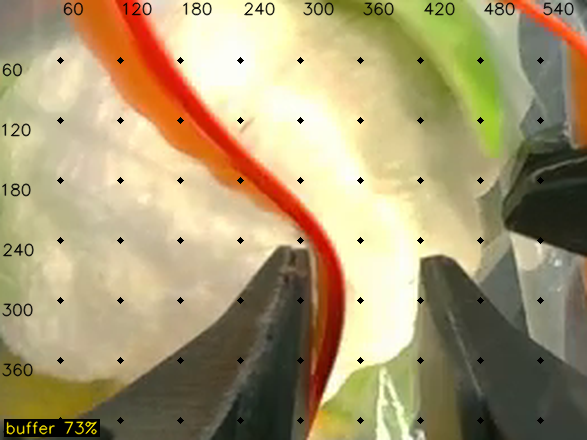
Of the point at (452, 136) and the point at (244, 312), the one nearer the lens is the point at (244, 312).
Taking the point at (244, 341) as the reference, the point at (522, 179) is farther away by 1.9 inches.
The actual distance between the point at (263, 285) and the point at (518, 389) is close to 1.9 inches.
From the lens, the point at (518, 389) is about 3.4 inches away.
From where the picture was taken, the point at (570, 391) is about 3.4 inches away.
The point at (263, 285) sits 5.0 inches from the camera.
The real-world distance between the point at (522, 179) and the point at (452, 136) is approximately 0.7 inches.
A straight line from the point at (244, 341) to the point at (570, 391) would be 1.5 inches long.
